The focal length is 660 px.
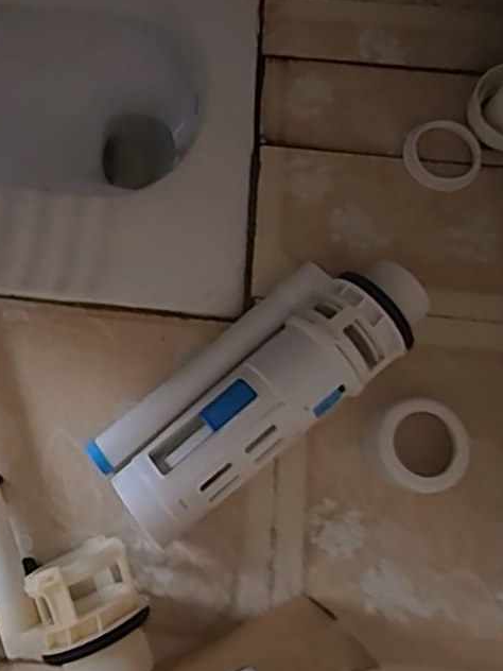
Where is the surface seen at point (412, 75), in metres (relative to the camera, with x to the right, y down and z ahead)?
(0.153, -0.254, 0.642)

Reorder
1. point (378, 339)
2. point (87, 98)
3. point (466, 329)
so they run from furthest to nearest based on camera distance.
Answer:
1. point (87, 98)
2. point (466, 329)
3. point (378, 339)

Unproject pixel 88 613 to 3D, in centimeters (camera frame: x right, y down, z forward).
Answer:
(-11.3, 18.5, 45.9)

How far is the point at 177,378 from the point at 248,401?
7.9cm

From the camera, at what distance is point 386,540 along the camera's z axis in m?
0.57

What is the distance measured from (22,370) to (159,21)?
0.38 meters

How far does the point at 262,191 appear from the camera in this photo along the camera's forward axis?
610 mm

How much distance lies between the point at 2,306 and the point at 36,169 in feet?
0.83

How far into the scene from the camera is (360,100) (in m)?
0.63

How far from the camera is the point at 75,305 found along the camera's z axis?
0.56 metres

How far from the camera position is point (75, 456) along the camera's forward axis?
544 mm

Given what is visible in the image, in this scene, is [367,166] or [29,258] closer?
[29,258]

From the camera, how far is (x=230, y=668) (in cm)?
43.9

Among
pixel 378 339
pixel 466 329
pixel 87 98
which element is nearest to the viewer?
pixel 378 339

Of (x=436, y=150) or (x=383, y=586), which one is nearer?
(x=383, y=586)

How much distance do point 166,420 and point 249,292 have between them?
139mm

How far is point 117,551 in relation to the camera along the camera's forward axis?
48.9 cm

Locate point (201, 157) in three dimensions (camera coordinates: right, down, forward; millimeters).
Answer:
(-49, -171, 614)

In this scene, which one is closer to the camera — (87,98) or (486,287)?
(486,287)

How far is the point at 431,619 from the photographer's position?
56.6 cm

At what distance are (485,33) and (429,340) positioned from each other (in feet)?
1.05

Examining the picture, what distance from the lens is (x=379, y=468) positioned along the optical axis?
56.7 cm

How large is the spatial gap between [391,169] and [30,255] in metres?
0.35
